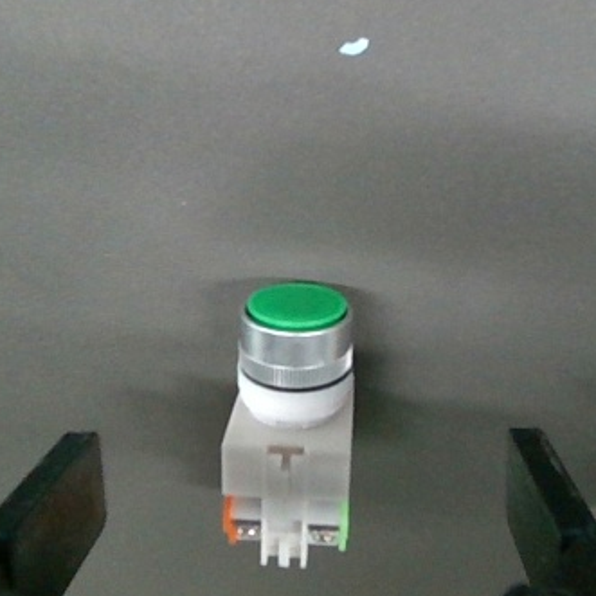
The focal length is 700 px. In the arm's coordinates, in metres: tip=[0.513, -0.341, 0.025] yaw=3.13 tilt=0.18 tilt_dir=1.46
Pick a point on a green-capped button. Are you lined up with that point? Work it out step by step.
Green-capped button: pixel (294, 404)
Spot straight below the gripper: (307, 476)
Gap right in the picture ≈ -0.003 m
Gap up in the picture ≈ 0.017 m
Picture right, in the arm's axes = (cos(yaw), sin(yaw)) = (cos(3.13), sin(3.13)) = (-1.000, 0.012)
Picture up, in the arm's axes = (-sin(yaw), cos(yaw)) = (-0.012, -1.000)
Move = gap right × picture right + gap up × picture up = -0.003 × (-1.000, 0.012) + 0.017 × (-0.012, -1.000) = (0.003, -0.017) m
New position = tip + move = (0.513, -0.341) + (0.003, -0.017) = (0.516, -0.358) m
Distance to move = √(0.003² + (-0.017)²) = 0.017 m
Lined up (within 0.02 m)? 0.017 < 0.02, so yes
